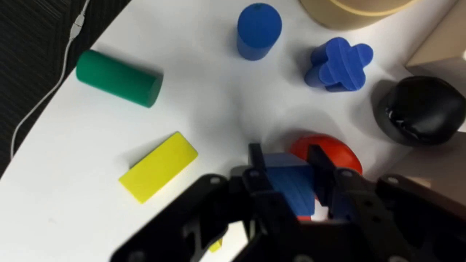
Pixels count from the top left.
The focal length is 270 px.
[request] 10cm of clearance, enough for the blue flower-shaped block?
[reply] Yes
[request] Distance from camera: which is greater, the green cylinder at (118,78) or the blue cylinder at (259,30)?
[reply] The green cylinder.
